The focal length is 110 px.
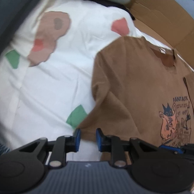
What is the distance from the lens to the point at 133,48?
25.9cm

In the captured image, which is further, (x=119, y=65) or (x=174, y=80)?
(x=174, y=80)

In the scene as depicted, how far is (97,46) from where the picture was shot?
221mm

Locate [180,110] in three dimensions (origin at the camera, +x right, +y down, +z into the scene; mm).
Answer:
(280, 38, 293)

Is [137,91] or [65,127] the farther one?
[137,91]

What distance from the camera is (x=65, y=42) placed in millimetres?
195

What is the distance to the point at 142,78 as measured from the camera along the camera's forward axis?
258 mm

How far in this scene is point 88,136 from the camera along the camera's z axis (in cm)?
18.1

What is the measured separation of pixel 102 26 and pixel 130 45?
0.290 feet

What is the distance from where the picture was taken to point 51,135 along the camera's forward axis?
0.171 m

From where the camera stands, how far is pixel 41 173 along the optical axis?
0.140 ft

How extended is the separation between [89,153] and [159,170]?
0.157 meters

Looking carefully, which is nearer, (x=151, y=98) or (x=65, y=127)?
(x=65, y=127)

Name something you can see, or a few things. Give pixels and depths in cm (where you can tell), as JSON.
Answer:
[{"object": "white patterned sheet", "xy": [47, 92], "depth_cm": 17.8}, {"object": "cardboard", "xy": [176, 30]}]

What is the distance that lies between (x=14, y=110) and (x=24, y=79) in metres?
0.061

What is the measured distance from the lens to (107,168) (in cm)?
5.3

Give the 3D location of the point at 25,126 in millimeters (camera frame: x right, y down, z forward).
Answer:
(-123, 50, 159)
